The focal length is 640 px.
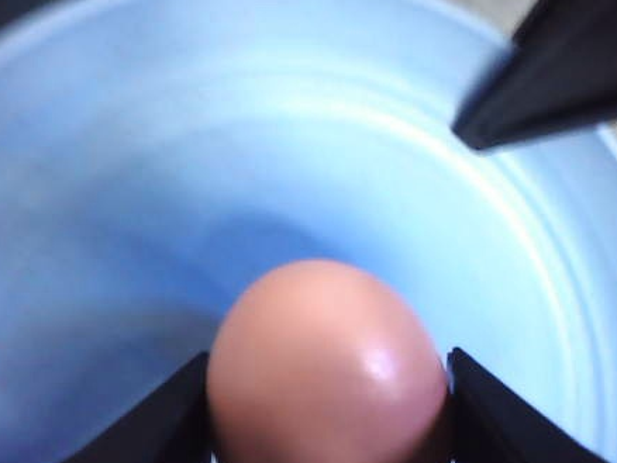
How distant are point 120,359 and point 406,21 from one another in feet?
0.371

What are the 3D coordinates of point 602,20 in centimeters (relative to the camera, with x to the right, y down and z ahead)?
(6.3, -4.5, 13.3)

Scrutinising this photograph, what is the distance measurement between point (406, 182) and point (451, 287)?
33mm

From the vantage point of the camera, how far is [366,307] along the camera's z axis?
0.332 ft

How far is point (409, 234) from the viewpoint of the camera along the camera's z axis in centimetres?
18.3

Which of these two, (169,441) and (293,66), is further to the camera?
(293,66)

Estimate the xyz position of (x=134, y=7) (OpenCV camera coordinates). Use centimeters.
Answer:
(-4.0, -5.2, 14.9)

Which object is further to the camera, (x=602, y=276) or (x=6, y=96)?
(x=602, y=276)

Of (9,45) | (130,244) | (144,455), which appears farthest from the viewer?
(130,244)

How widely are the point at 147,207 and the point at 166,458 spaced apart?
0.282 ft

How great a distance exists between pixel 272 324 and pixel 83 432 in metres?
0.083

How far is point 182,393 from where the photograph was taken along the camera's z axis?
10.7cm

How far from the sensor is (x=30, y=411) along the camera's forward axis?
0.505ft

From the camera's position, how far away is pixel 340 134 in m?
0.177

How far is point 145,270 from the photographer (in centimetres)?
16.6

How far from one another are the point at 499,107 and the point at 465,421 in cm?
9.3

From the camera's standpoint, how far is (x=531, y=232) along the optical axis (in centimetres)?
18.7

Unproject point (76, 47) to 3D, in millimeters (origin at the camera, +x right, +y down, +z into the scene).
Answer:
(-52, -42, 147)

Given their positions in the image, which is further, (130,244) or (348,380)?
(130,244)

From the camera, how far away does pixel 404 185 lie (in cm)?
18.3

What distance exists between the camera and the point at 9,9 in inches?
10.28

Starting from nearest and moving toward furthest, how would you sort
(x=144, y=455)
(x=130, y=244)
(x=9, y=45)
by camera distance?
(x=144, y=455) < (x=9, y=45) < (x=130, y=244)

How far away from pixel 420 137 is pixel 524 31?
39mm
